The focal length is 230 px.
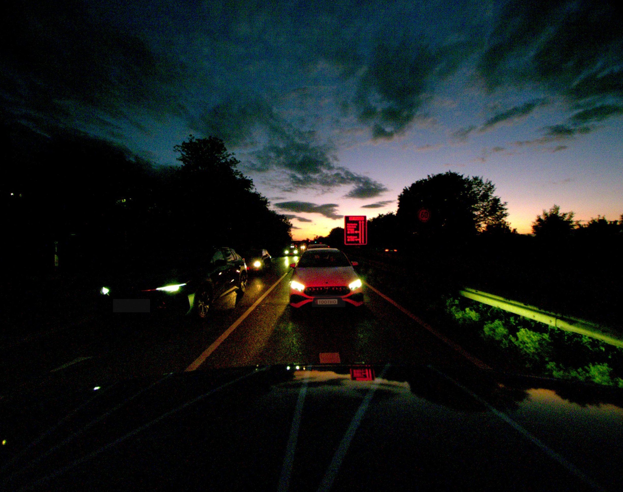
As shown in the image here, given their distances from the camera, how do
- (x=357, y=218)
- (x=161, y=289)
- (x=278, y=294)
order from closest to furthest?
1. (x=161, y=289)
2. (x=278, y=294)
3. (x=357, y=218)

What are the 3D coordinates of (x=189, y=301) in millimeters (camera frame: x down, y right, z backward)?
(1098, -2396, -4531)

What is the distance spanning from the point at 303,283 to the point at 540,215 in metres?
39.5

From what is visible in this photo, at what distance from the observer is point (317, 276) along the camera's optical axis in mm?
5756

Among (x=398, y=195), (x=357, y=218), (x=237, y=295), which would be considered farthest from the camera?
(x=398, y=195)

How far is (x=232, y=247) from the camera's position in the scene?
36557 mm

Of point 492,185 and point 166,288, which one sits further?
point 492,185

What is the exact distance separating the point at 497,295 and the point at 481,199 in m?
29.6

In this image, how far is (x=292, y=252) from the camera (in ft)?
122

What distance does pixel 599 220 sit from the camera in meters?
49.3

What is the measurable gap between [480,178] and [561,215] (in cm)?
977

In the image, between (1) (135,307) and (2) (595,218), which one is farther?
(2) (595,218)

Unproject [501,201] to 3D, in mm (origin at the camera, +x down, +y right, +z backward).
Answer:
(-5468, 23235, -28568)

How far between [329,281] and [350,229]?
70.2 ft

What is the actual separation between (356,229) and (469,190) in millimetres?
15842

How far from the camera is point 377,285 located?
9.10m

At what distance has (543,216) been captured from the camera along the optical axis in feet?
102

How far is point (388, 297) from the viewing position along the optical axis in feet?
23.9

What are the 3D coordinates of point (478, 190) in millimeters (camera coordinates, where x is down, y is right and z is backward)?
(-7251, 21603, -30267)

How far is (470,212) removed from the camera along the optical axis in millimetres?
28354

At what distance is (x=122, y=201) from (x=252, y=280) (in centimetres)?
3719

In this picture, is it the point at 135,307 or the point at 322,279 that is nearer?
the point at 135,307

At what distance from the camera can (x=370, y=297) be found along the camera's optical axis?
24.0 ft
